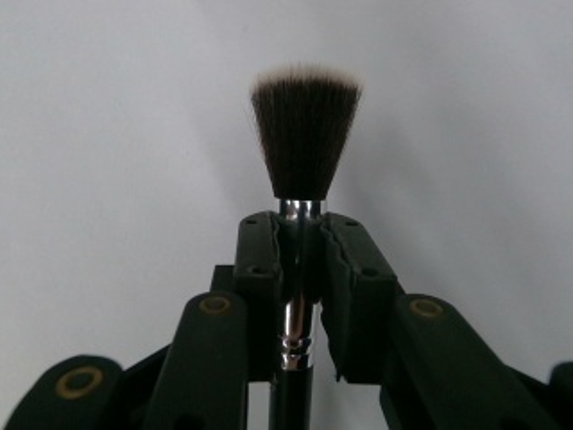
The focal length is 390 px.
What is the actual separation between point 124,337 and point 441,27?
0.165 metres

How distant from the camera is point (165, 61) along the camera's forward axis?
5.77 inches

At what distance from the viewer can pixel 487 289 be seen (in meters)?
0.142

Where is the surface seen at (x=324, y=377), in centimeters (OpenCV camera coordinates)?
(1.3, 5.5, 13.3)

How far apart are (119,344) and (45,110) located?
94 millimetres

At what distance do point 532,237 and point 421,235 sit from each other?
39 mm

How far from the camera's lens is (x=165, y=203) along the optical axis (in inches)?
5.61

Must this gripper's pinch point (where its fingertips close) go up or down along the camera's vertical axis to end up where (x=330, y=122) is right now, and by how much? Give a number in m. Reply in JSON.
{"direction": "up", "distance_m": 0.026}

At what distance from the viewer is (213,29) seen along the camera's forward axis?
148mm

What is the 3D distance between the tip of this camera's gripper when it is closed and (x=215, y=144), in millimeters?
53

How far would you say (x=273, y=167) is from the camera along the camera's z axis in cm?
8.6

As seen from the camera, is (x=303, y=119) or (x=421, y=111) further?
(x=421, y=111)

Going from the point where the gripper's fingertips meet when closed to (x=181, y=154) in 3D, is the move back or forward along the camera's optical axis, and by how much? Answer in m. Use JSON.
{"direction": "forward", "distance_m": 0.031}

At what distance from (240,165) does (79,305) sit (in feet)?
0.261

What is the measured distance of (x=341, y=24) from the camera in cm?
14.9

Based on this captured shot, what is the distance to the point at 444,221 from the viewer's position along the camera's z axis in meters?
0.144

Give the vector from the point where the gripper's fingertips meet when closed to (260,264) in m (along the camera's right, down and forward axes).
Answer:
(-0.006, 0.003, -0.038)

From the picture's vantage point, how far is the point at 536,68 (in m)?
0.148

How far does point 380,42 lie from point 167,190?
97 mm

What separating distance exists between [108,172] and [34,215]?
0.033 metres

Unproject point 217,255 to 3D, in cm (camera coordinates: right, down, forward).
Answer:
(-2.6, 1.5, 14.1)

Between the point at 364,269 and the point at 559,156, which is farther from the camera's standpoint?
the point at 559,156

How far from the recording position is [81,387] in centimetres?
5.1

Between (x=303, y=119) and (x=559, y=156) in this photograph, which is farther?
(x=559, y=156)

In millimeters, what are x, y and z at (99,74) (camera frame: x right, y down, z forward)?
(-73, -55, 146)
